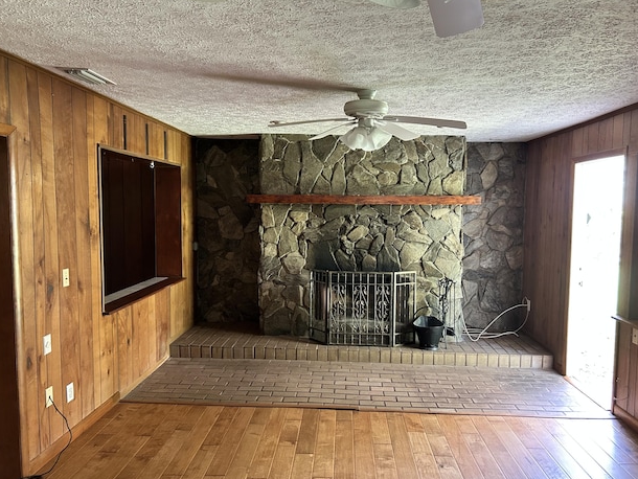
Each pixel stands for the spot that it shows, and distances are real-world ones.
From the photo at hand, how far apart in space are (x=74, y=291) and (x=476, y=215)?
13.8 ft

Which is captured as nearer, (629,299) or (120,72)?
(120,72)

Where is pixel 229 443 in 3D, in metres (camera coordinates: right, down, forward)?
(-0.59, 1.35, 3.00)

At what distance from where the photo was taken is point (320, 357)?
4.63 metres

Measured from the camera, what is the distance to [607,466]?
274 cm

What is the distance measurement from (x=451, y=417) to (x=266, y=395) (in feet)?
4.81

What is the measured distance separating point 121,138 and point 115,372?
73.2 inches

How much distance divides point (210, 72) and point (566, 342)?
3.87 metres

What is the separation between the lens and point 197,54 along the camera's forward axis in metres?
2.25

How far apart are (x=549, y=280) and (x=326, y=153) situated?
267 cm

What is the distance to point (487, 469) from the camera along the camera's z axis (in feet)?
8.88

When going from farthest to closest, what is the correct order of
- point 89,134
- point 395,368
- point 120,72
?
point 395,368, point 89,134, point 120,72

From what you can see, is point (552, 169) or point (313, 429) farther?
point (552, 169)

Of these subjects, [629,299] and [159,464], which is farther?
[629,299]

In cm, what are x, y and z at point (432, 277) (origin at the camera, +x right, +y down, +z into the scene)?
(125, 42, 498)

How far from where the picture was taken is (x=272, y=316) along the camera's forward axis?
5067mm

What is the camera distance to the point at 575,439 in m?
3.06

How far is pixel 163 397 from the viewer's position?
3706 mm

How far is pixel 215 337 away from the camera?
498 centimetres

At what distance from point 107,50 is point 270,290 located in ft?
10.6

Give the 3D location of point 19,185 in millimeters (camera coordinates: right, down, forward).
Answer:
(-1621, -291, 2463)

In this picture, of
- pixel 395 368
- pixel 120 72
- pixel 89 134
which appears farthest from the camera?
pixel 395 368

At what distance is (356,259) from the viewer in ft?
16.4
